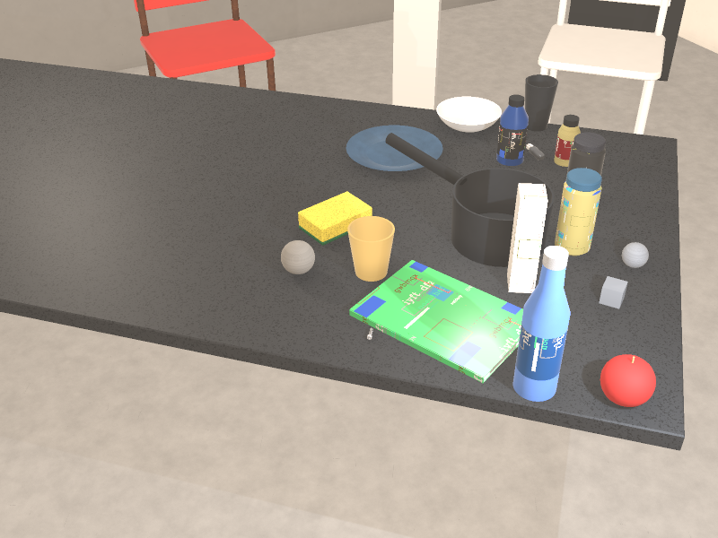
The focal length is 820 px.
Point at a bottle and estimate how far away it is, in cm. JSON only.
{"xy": [566, 139], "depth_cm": 161.1}
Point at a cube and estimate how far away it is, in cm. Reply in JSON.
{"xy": [613, 292], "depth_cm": 127.3}
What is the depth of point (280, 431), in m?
2.19
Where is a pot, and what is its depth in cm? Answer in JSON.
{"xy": [483, 200], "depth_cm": 148.5}
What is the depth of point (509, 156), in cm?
163.8
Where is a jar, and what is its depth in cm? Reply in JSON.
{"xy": [578, 211], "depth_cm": 134.0}
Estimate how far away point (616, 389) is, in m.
1.08
